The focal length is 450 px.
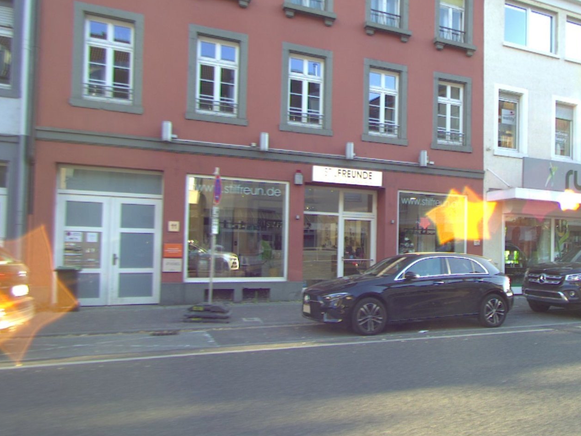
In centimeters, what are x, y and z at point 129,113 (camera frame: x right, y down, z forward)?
(-362, -230, 1104)

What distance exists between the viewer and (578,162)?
583 inches

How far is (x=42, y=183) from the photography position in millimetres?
10505

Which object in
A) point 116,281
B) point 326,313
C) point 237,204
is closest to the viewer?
point 326,313

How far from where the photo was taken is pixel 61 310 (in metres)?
10.3

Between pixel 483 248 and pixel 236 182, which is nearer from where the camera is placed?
pixel 236 182

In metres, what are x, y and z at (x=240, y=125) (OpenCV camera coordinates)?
(-1.20, -2.21, 11.69)

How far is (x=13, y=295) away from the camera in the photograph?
7.05 m

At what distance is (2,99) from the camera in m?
10.4

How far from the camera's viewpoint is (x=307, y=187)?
499 inches

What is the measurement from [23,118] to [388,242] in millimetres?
9076

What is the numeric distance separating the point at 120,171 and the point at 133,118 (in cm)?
121

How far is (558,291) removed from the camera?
9510mm

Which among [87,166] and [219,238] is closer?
[87,166]

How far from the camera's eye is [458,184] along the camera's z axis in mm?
13403

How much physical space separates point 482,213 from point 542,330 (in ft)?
18.8

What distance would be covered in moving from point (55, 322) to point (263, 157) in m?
5.65

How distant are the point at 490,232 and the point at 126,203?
1042 centimetres

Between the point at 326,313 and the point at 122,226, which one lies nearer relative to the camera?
the point at 326,313

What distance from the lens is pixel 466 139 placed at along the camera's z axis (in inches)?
533

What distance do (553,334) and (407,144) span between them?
6.72 m

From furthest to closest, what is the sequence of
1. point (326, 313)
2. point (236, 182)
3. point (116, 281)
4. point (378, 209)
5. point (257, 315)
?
point (378, 209), point (236, 182), point (116, 281), point (257, 315), point (326, 313)

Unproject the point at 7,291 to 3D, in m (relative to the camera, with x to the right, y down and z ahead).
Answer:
(-3.83, 0.97, 6.77)
